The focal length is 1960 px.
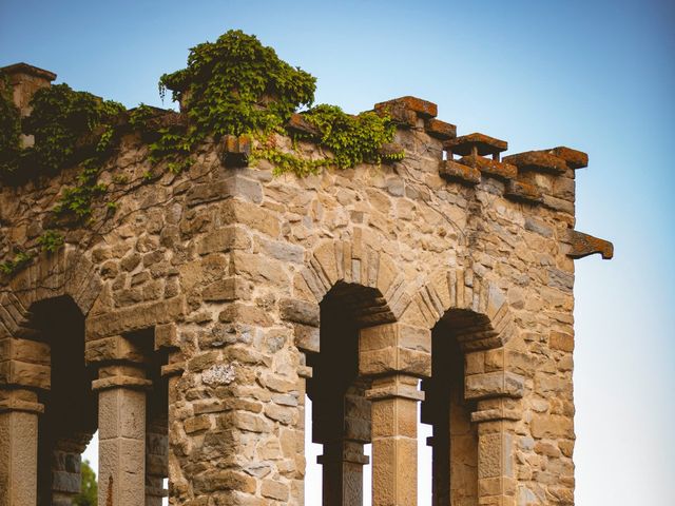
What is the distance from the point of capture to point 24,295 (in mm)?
19062

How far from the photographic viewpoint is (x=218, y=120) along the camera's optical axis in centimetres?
1738

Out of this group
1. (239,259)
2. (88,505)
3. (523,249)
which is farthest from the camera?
(88,505)

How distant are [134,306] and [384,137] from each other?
2.86 meters

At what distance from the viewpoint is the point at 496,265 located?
1962 centimetres

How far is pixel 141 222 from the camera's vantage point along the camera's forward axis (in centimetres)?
1800

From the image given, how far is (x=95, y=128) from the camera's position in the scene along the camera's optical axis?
61.1ft

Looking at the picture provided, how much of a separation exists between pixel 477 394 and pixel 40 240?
15.1 feet

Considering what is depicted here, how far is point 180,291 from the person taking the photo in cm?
1741

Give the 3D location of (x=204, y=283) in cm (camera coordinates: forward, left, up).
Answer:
(1720, 117, -26)

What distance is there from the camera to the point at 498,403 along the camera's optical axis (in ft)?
64.3

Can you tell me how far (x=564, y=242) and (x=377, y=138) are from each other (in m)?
3.15

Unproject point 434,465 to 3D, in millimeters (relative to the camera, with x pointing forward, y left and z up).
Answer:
(21406, -1056, -2325)

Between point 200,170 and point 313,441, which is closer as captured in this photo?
point 200,170

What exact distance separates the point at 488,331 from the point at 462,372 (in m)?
1.18

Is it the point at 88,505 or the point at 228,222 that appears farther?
the point at 88,505

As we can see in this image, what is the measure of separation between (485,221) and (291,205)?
2.80 meters

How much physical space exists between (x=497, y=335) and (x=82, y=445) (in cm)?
551

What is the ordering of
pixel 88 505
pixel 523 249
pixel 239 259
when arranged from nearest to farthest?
pixel 239 259
pixel 523 249
pixel 88 505

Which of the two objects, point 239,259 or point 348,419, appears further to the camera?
point 348,419

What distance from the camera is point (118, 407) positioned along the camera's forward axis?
17906 millimetres

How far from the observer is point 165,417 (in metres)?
22.2

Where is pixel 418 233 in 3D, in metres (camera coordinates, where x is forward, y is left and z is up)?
(18.83, -0.78, 0.19)
